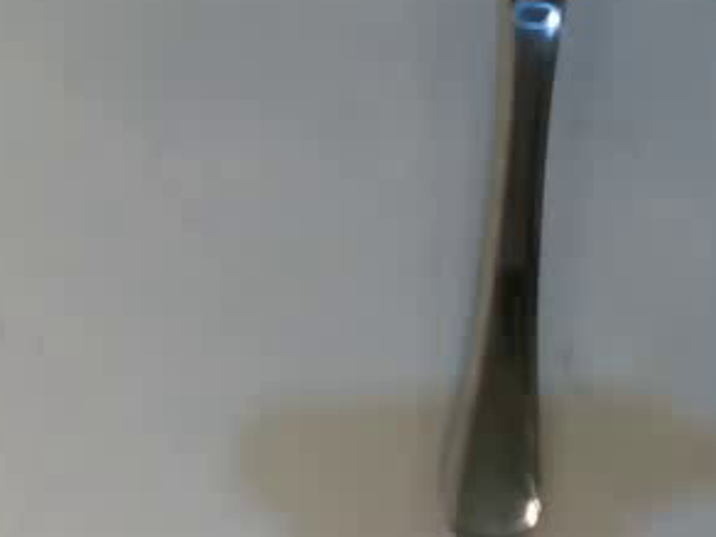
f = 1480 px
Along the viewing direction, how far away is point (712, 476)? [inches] About 12.3 inches from the camera.
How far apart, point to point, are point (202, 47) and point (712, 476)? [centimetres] Looks like 14.7 centimetres.
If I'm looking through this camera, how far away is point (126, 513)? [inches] I'd say 13.7 inches.
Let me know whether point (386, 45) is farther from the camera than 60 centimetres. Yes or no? No
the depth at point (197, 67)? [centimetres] 34.0 centimetres.
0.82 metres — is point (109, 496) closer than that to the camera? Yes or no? Yes
